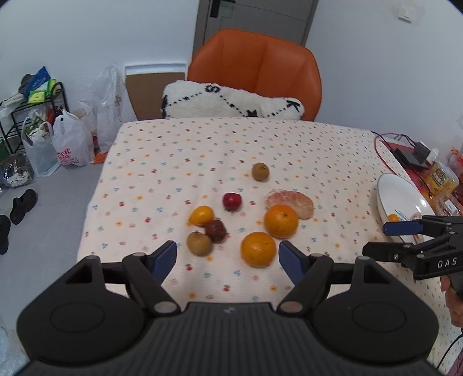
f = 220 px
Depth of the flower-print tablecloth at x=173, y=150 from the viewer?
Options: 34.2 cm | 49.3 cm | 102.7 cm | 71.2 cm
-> 34.2 cm
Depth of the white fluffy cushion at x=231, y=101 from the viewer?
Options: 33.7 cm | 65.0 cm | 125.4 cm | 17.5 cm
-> 65.0 cm
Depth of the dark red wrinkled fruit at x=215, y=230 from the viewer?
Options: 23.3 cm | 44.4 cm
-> 23.3 cm
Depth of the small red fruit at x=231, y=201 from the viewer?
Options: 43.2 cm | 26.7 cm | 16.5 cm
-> 26.7 cm
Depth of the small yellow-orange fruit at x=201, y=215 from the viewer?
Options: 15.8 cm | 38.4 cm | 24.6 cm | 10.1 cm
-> 24.6 cm
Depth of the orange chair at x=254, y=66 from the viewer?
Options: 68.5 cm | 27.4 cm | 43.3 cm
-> 68.5 cm
